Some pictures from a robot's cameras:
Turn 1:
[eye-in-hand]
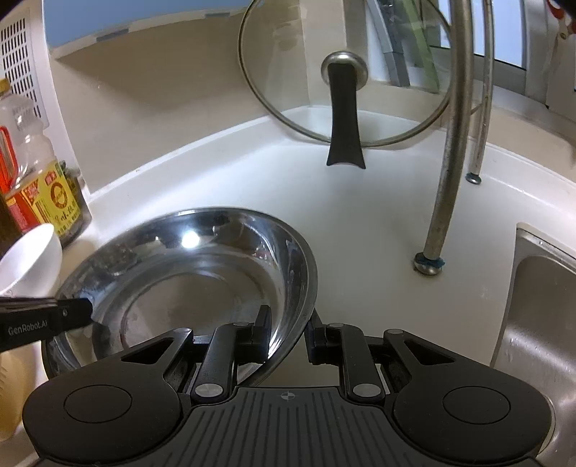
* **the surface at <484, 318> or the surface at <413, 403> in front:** the surface at <413, 403>
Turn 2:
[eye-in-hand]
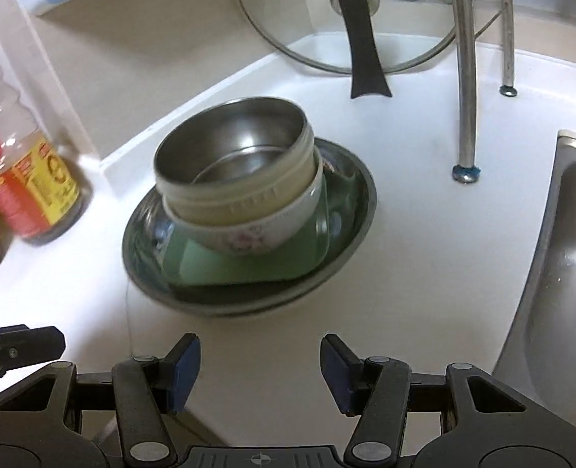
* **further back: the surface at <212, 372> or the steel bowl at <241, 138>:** the steel bowl at <241, 138>
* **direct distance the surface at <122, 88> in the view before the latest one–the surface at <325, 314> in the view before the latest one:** 37.1 centimeters
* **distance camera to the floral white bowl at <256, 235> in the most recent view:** 24.8 centimeters
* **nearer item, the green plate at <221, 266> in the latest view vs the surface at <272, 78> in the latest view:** the green plate at <221, 266> in the latest view
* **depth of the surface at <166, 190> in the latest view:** 24.0 centimeters
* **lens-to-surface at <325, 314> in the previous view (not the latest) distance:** 20.1 centimeters
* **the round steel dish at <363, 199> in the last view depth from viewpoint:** 28.8 centimeters
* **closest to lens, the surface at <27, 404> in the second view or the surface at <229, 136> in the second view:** the surface at <27, 404> in the second view
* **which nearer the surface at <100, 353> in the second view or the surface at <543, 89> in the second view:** the surface at <100, 353> in the second view
